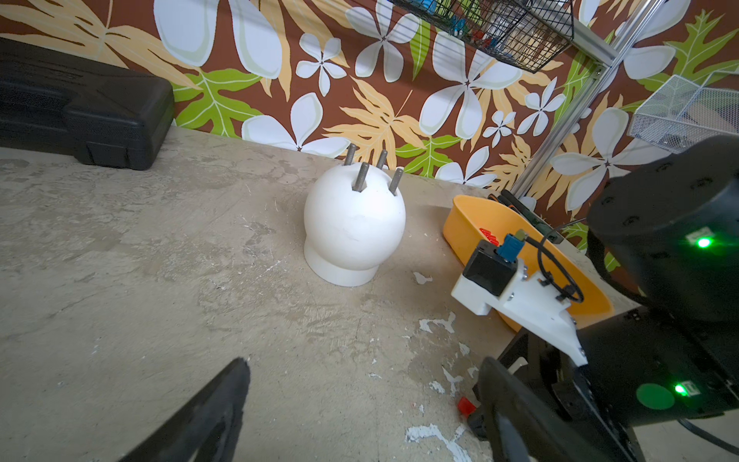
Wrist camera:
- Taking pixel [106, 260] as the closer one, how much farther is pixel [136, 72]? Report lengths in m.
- about 0.163 meters
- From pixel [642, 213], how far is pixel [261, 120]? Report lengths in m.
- about 0.560 meters
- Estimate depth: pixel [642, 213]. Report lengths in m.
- about 0.133 meters
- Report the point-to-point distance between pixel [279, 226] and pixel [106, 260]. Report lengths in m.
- about 0.164 meters
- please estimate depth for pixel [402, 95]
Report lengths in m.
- about 0.580 meters
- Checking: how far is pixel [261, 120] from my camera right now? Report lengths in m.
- about 0.521 meters
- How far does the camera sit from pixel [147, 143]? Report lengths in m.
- about 0.315 meters
